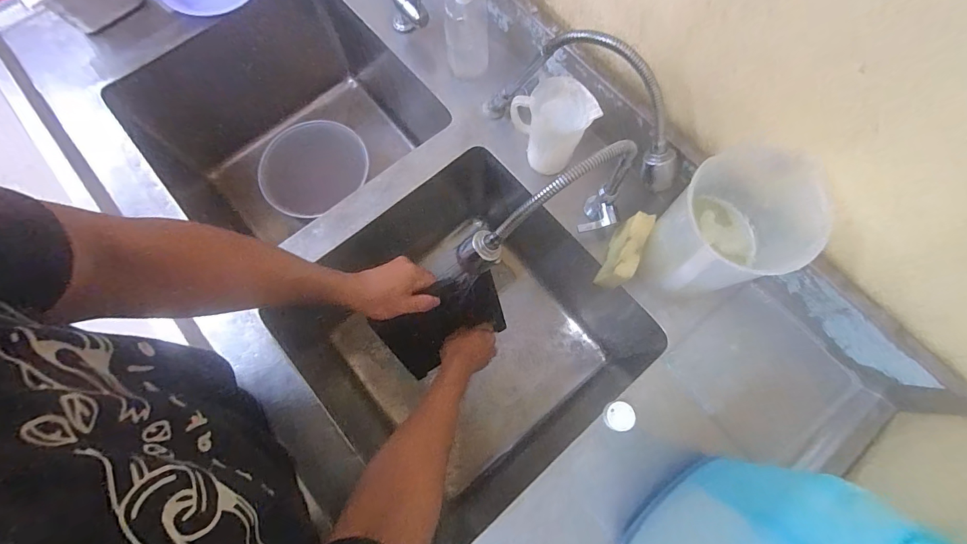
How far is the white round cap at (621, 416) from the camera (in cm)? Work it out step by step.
Edges: (602, 416), (636, 416)
True size ≈ 4.7 cm
Apparent size = 636 − 602 = 34 px
Focal length ≈ 410 px
Depth = focal length × true size ÷ apparent size = 410 × 4.7 ÷ 34 = 56.7 cm
